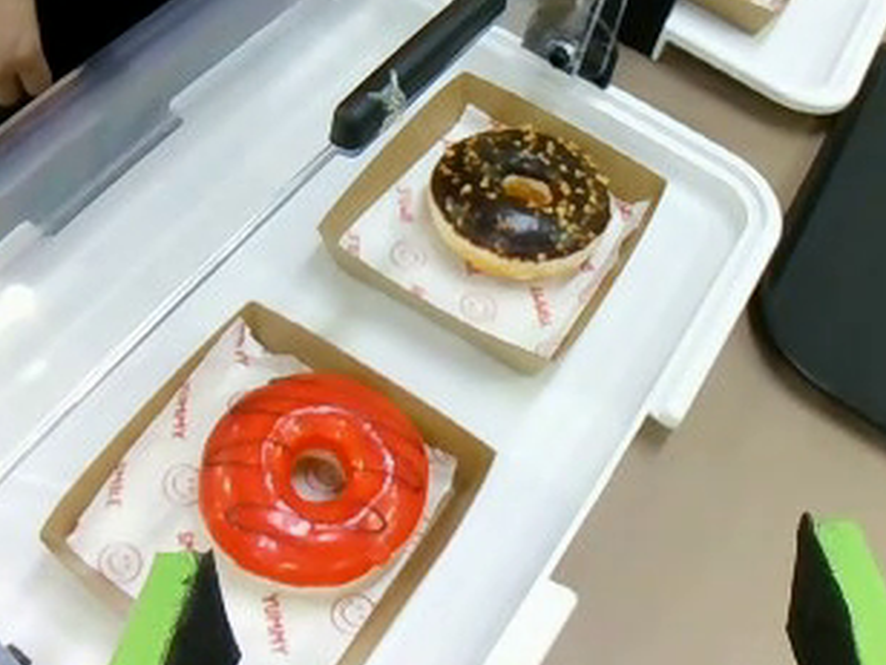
### Depth estimate for the red-glazed donut, please. Give it in metres. Tell me briefly.
The camera is separated from the red-glazed donut by 0.392 m.

### What's the actual width across the red-glazed donut? Give it in metres. Tell me briefly.
Edge to edge, the red-glazed donut spans 0.090 m.

